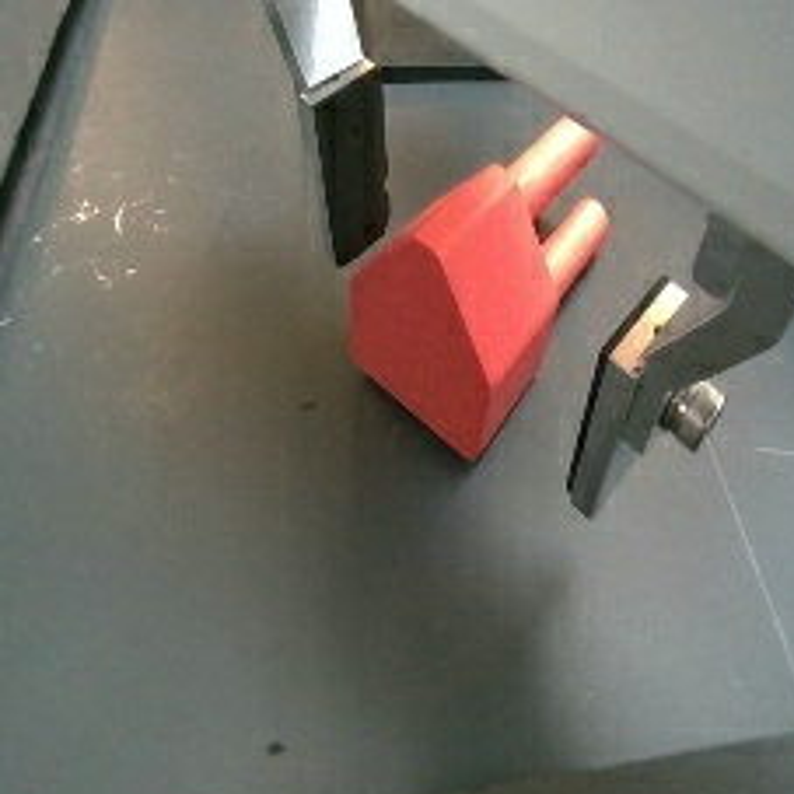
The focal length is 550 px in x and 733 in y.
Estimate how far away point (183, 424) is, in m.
0.18
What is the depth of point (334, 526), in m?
0.16
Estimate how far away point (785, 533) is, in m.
0.17
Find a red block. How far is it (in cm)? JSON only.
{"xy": [452, 320], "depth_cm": 14.8}
